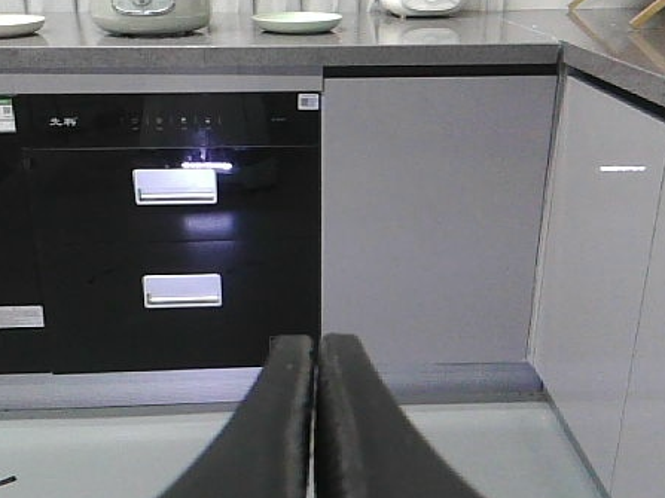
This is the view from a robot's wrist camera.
Q1. hey which is further back, the spot at pixel x=51, y=94 or the spot at pixel x=378, y=14
Answer in a sentence.
A1. Of the spot at pixel x=51, y=94 and the spot at pixel x=378, y=14, the one farther from the camera is the spot at pixel x=378, y=14.

Q2. The spot at pixel x=247, y=94 or the spot at pixel x=658, y=127: which one is farther away from the camera? Answer in a sentence.
A2. Of the spot at pixel x=247, y=94 and the spot at pixel x=658, y=127, the camera is farther from the spot at pixel x=247, y=94.

Q3. how far between the spot at pixel x=442, y=216 and the spot at pixel x=402, y=6
(in m) Answer in a sentence.
A3. The segment joining the spot at pixel x=442, y=216 and the spot at pixel x=402, y=6 has a length of 0.58 meters.

Q4. Can you tell me which is farther away, the spot at pixel x=442, y=216 or the spot at pixel x=402, y=6? Answer in a sentence.
A4. When the spot at pixel x=442, y=216 and the spot at pixel x=402, y=6 are compared by camera distance, the farther is the spot at pixel x=402, y=6.

Q5. Tell me the distance from the viewpoint to the spot at pixel x=112, y=394. (in m) Answer in a sentence.
A5. The image puts the spot at pixel x=112, y=394 at a depth of 1.70 meters.

Q6. Estimate how far the spot at pixel x=658, y=127 lies from the spot at pixel x=112, y=394 in the physical scene. (in m) Answer in a sentence.
A6. Going straight from the spot at pixel x=112, y=394 to the spot at pixel x=658, y=127 covers 1.26 meters.

